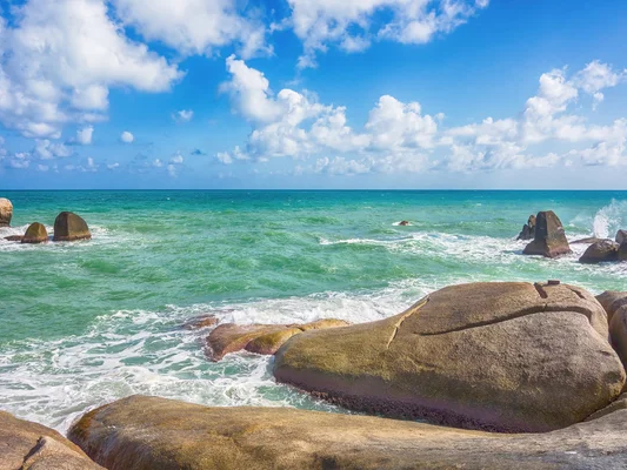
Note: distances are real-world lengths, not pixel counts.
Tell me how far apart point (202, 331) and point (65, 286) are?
8.60m

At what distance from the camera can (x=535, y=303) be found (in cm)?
813

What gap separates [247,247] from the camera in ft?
87.6

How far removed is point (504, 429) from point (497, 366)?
969mm

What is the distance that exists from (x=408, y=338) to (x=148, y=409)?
455cm

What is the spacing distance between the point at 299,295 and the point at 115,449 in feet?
35.5

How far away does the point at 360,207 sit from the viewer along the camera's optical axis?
78.8 meters

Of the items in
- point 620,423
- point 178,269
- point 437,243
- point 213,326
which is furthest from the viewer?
point 437,243

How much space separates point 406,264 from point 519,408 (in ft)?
49.9

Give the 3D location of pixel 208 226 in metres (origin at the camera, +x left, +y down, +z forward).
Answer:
(9.98, -0.83, 40.28)

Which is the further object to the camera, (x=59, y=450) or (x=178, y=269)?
(x=178, y=269)

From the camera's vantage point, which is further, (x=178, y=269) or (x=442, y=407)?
(x=178, y=269)

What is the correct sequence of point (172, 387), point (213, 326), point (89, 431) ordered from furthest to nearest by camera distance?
point (213, 326) → point (172, 387) → point (89, 431)

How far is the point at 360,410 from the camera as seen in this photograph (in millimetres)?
7085

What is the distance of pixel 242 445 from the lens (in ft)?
15.0

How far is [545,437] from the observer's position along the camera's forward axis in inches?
158

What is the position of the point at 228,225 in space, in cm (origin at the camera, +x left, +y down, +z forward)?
(833, -97, 4157)

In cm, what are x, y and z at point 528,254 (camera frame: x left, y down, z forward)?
(-1225, 111, 2458)

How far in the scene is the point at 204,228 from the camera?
1501 inches

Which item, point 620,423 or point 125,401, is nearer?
point 620,423

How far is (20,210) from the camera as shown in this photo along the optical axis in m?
57.1

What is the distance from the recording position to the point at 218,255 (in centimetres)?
2332

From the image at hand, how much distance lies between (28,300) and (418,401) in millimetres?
14027
